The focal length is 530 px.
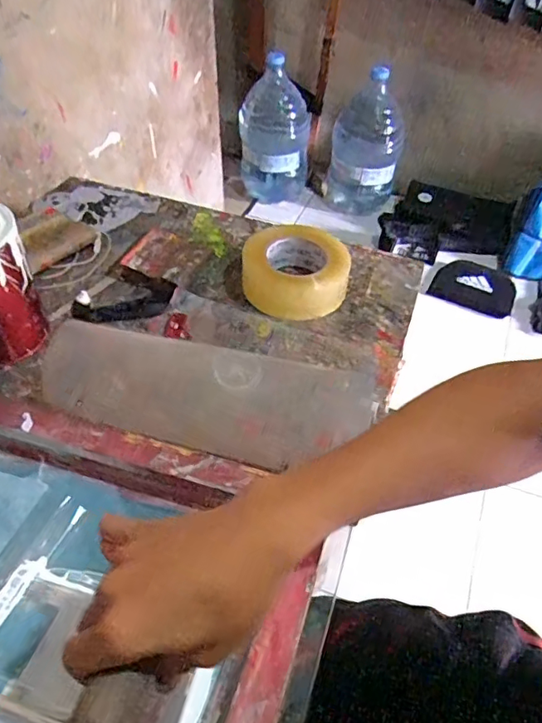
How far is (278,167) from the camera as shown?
1866mm

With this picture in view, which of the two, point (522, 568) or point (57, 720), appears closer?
point (57, 720)

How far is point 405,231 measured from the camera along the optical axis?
5.851 ft

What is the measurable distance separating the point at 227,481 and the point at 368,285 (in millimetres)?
369

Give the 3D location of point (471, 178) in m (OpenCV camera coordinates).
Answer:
(0.719, -0.654, 1.910)

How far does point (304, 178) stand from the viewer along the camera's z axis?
191.6 centimetres

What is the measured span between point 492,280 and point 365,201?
21.24 inches

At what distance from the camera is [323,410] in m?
0.55

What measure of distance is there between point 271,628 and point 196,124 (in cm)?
105.8

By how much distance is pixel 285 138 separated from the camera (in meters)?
1.81

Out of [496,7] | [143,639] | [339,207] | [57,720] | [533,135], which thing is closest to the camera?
[143,639]

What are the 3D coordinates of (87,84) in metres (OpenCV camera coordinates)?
(-0.274, -0.415, 0.845)

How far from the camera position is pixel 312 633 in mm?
512

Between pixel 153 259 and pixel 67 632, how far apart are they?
433 mm

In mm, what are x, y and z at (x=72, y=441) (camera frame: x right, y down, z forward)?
(-174, 71, 475)

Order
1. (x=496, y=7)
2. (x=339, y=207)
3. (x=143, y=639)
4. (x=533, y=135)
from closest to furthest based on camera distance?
(x=143, y=639) → (x=496, y=7) → (x=533, y=135) → (x=339, y=207)

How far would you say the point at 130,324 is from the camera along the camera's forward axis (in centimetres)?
63.7

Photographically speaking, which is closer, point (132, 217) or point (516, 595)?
point (132, 217)

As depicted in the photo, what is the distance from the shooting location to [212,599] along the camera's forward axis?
260 millimetres

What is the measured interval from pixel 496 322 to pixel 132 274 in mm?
1255

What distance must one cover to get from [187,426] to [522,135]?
157.9cm

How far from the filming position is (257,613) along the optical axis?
10.42 inches

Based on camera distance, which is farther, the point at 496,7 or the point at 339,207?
the point at 339,207
